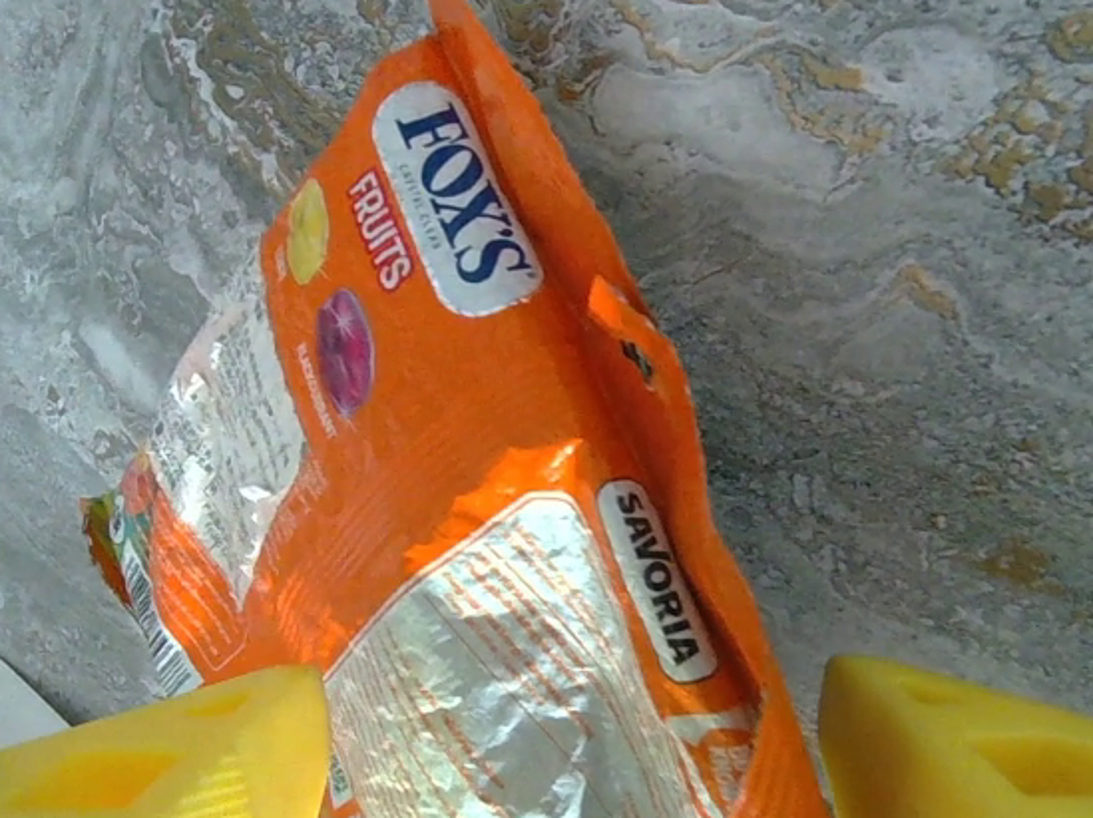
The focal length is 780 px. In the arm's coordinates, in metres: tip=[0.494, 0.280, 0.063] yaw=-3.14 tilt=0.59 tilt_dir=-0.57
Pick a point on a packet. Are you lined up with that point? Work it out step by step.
Packet: pixel (415, 480)
Going straight down, the gripper lands at: (574, 697)
Error right in the image ≈ -0.020 m
Error up in the image ≈ 0.026 m
Image right, in the arm's axes = (cos(yaw), sin(yaw)) = (cos(-3.14), sin(-3.14)) = (-1.000, -0.002)
Image up, in the arm's axes = (-sin(yaw), cos(yaw)) = (0.002, -1.000)
Move = error right × image right + error up × image up = -0.020 × (-1.000, -0.002) + 0.026 × (0.002, -1.000) = (0.020, -0.026) m
Goal = tip + move = (0.494, 0.280) + (0.020, -0.026) = (0.514, 0.254) m
Distance to move = √(0.020² + (-0.026)²) = 0.033 m
Lined up (within 0.02 m)? 0.033 ≥ 0.02, so no
